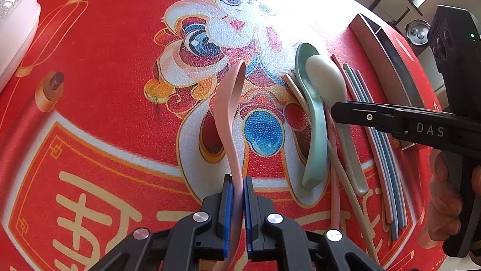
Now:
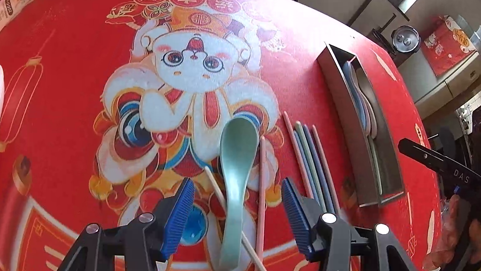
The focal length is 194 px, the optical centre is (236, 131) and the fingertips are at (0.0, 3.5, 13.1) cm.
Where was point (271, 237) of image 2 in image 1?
[342, 157]
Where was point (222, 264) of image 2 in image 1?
[311, 174]
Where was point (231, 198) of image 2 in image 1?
[315, 106]
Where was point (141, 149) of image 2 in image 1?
[210, 59]
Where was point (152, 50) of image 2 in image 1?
out of view
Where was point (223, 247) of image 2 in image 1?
[311, 155]
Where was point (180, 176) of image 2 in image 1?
[253, 85]
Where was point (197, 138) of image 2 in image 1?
[265, 57]
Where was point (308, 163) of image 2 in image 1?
[359, 95]
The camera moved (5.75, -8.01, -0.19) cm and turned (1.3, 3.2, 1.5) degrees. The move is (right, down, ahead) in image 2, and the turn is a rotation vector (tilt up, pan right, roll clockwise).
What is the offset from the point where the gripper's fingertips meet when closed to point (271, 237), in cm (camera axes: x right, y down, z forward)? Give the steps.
Same point in image 1: (342, 157)
Lens distortion: too large to triangulate
Depth ≈ 17.2 cm
Right of the camera ≈ 3.6 cm
Down from the camera ≈ 10.7 cm
From the fingertips = (right, down, depth) - fingertips = (3.6, 10.7, 17.2) - (0.0, 3.5, 13.1) = (3.6, 7.2, 4.1) cm
Would closing now pinch that exact spot? no
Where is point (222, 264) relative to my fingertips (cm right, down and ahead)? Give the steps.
Same point in image 1: (311, 174)
Lens distortion: too large to triangulate
Depth ≈ 14.2 cm
Right of the camera ≈ -1.2 cm
Down from the camera ≈ 11.8 cm
From the fingertips = (right, down, depth) - fingertips = (-1.2, 11.8, 14.2) - (0.0, 3.5, 13.1) = (-1.2, 8.3, 1.1) cm
Would closing now pinch that exact spot? no
